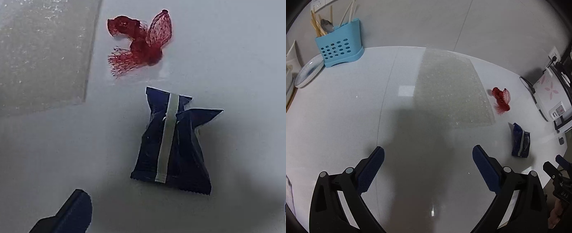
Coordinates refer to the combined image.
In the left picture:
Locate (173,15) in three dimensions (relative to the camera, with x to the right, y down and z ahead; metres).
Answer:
(0.036, -0.135, 0.320)

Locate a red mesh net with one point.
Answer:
(141, 43)

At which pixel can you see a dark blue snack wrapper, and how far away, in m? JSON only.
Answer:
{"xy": [173, 145], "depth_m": 0.207}

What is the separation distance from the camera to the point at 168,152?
0.207 m

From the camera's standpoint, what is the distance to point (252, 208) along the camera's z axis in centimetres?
19.1

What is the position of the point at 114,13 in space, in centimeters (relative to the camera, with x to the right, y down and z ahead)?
(-4.4, -14.2, 33.5)

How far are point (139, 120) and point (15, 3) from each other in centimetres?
35.1

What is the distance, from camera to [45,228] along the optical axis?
3.28 inches

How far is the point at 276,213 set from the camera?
0.607ft

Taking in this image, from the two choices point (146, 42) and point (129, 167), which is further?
point (146, 42)

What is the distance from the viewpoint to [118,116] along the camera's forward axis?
0.251 m

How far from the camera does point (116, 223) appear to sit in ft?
0.657

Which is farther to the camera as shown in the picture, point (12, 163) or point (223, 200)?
point (12, 163)

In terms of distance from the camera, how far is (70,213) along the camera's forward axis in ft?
0.314

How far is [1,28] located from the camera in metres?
0.362

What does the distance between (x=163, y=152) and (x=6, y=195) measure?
0.165 meters

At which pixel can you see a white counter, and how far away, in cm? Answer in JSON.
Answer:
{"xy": [267, 111], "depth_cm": 23.4}

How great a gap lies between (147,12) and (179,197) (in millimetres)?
245

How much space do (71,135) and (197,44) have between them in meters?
0.174
